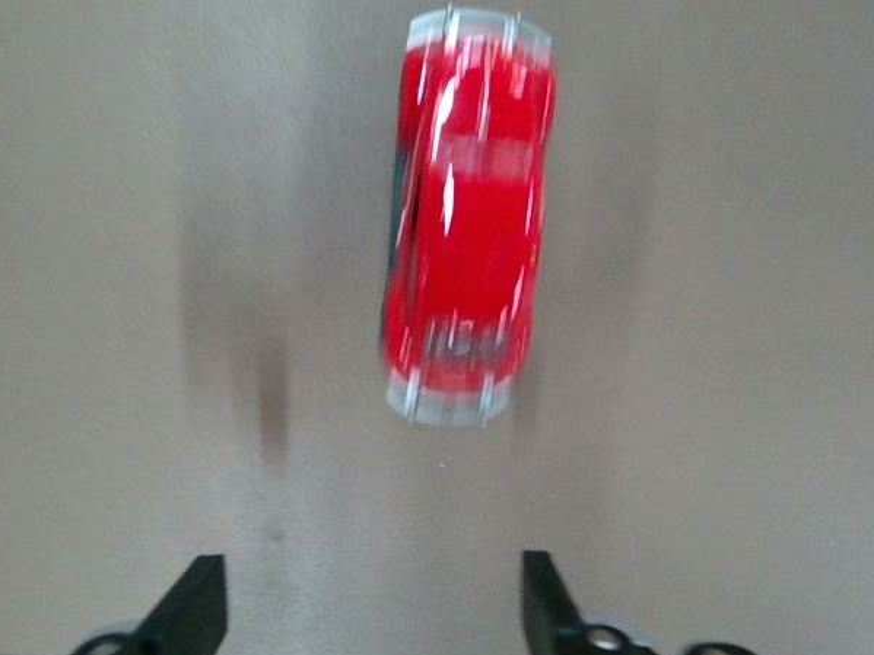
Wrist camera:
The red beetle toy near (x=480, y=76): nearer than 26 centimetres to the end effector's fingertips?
Yes

